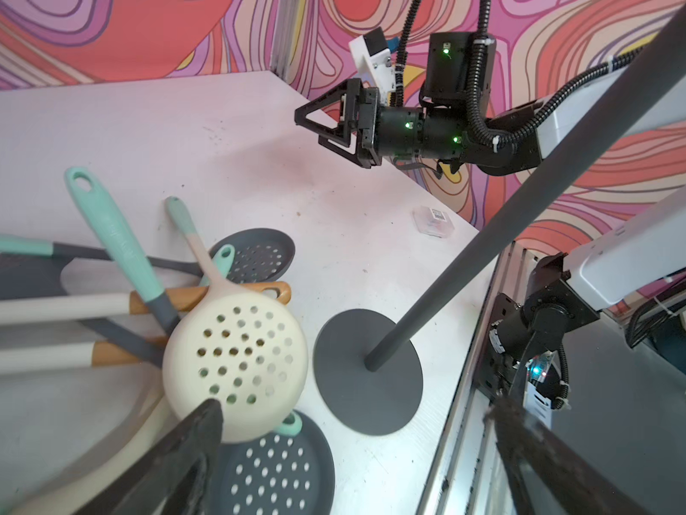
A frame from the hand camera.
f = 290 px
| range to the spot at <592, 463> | 37cm |
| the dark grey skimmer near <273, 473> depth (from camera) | 26cm |
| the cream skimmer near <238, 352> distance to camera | 21cm |
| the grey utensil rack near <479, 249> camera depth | 19cm |
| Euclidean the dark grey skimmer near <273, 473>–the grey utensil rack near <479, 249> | 24cm |
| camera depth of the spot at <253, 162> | 51cm |
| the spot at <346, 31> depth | 67cm |
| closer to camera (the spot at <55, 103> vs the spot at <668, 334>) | The spot at <55, 103> |
